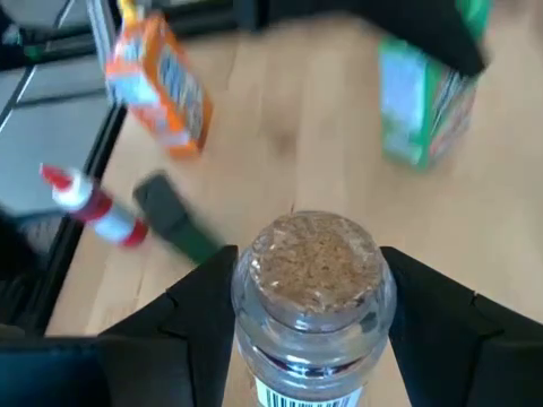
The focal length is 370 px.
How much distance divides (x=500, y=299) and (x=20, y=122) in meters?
2.42

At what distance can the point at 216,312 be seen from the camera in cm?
7.7

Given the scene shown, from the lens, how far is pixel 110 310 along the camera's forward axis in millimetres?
344

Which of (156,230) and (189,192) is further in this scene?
(189,192)

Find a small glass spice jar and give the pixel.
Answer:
[309, 296]

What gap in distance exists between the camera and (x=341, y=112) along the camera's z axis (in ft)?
1.26

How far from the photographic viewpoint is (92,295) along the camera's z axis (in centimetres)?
35.7

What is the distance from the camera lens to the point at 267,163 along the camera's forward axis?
1.236 ft

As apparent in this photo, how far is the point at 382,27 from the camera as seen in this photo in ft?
0.41

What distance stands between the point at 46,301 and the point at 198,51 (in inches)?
14.08

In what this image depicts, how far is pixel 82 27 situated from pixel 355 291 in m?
0.67

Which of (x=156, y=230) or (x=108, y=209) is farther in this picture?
(x=108, y=209)

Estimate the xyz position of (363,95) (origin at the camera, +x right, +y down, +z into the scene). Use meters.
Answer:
(0.097, -0.114, 0.386)

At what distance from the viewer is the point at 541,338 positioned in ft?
0.19

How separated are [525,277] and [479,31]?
17.9 cm

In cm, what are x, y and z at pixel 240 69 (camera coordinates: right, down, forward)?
(-3.9, -16.8, 46.1)

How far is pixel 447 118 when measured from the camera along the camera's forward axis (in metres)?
0.29

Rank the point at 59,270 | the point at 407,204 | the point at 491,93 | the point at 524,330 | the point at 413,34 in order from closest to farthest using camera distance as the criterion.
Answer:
the point at 524,330 → the point at 413,34 → the point at 407,204 → the point at 491,93 → the point at 59,270
